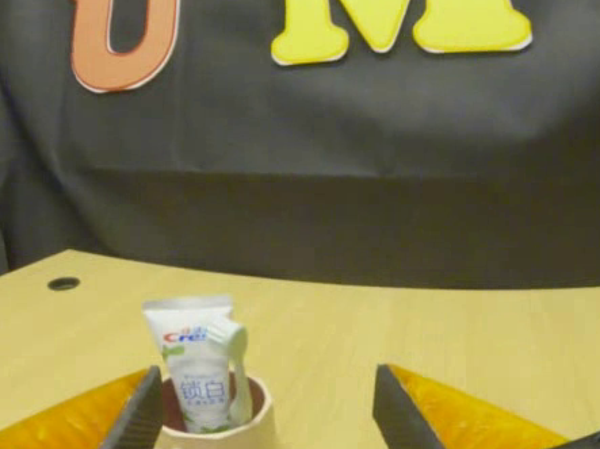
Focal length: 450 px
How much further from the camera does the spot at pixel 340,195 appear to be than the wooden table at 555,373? 24.1 cm
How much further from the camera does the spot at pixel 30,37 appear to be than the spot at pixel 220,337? 53.1 cm
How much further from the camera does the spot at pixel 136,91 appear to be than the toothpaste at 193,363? 48.5 cm
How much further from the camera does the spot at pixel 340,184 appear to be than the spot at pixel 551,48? 15.6 cm
